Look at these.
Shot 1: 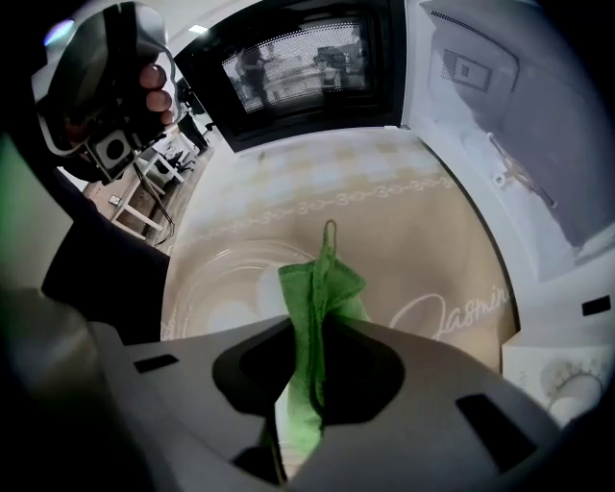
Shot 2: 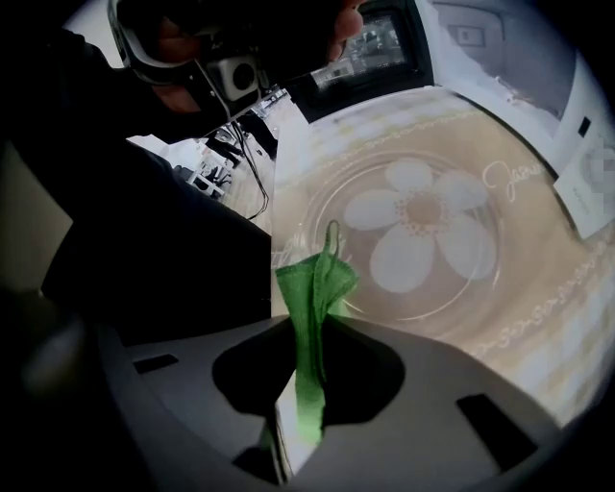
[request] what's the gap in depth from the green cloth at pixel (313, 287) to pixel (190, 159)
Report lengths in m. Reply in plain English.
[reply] In this image, pixel (190, 159) is behind the green cloth at pixel (313, 287) by roughly 2.339 meters.
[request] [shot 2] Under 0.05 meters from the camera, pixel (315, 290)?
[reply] no
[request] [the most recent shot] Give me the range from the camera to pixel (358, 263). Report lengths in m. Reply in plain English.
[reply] Judging by eye, pixel (358, 263) is 0.156 meters from the camera.
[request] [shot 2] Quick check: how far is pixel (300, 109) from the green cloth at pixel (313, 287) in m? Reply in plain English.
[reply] Pixel (300, 109) and the green cloth at pixel (313, 287) sit about 0.421 meters from each other.
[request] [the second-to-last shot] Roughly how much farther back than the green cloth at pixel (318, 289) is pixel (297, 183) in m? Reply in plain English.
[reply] From the viewpoint, pixel (297, 183) is farther than the green cloth at pixel (318, 289) by approximately 0.103 meters.
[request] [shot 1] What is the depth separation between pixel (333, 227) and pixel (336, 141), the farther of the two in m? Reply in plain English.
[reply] The additional distance from the camera to pixel (336, 141), beyond pixel (333, 227), is 0.075 meters.
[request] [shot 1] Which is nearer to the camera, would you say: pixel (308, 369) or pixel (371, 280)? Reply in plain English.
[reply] From the camera's viewpoint, the closer of pixel (308, 369) and pixel (371, 280) is pixel (308, 369).
